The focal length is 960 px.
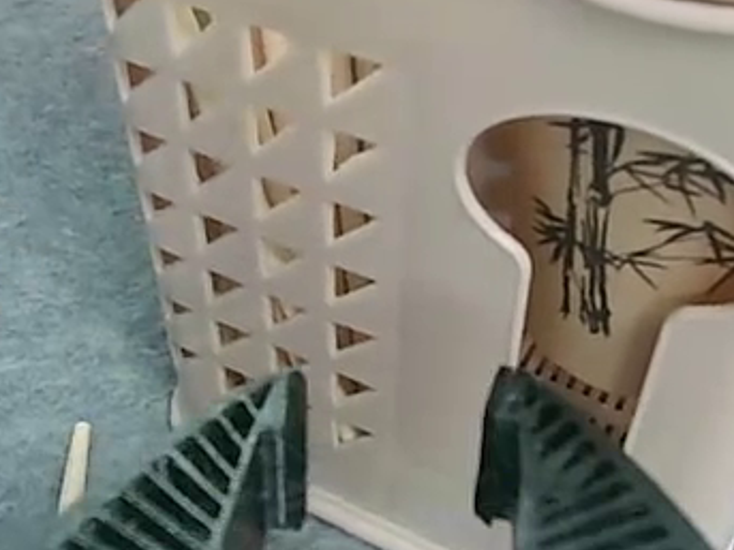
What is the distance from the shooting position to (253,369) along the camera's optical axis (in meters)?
0.223

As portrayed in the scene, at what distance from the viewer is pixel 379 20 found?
5.61 inches

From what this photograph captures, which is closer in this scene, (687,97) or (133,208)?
(687,97)

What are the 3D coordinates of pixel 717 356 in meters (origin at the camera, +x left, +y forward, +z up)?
(-0.055, 0.153, -0.013)

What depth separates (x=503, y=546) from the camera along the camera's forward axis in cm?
21.6

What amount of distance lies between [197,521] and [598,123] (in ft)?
0.263

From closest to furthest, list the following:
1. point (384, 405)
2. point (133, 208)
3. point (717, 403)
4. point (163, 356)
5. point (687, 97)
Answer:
point (687, 97) → point (717, 403) → point (384, 405) → point (163, 356) → point (133, 208)

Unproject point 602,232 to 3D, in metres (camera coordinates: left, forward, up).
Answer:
(-0.038, 0.154, 0.007)

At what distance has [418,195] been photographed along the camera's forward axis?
0.533 feet

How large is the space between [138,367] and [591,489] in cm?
19.1

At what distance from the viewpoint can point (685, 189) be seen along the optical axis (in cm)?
13.9

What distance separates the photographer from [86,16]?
1.400 ft

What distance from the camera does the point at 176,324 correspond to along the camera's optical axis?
0.753ft

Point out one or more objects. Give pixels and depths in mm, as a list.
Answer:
- basket [302,127]: 166 mm

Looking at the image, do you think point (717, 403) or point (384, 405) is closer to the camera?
point (717, 403)

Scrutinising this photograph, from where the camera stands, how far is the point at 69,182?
33.6 centimetres

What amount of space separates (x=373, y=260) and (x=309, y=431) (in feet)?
0.211

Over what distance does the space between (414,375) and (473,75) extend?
0.073 meters
